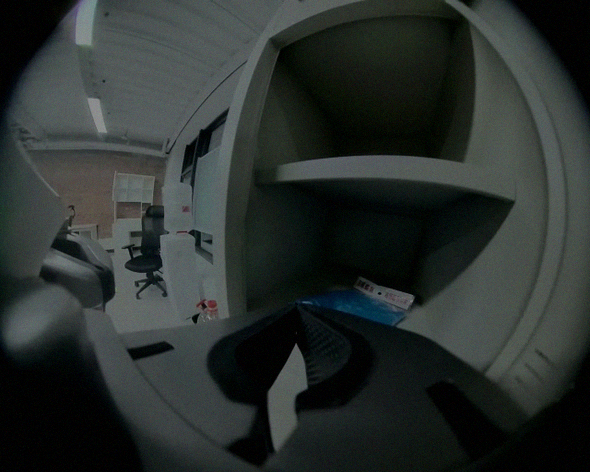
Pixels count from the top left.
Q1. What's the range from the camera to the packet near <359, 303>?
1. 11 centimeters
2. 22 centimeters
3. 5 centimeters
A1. 2. 22 centimeters

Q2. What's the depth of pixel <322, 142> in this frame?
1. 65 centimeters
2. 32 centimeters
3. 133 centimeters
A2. 2. 32 centimeters

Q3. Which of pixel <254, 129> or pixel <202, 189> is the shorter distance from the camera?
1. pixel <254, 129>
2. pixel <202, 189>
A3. 1. pixel <254, 129>

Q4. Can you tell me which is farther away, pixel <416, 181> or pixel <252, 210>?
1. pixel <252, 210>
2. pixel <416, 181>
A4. 1. pixel <252, 210>

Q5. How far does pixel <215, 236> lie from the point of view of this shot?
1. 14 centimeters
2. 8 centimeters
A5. 1. 14 centimeters

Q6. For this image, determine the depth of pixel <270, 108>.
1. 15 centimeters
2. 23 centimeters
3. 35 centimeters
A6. 1. 15 centimeters

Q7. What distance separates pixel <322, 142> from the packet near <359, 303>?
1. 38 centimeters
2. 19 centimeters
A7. 1. 38 centimeters

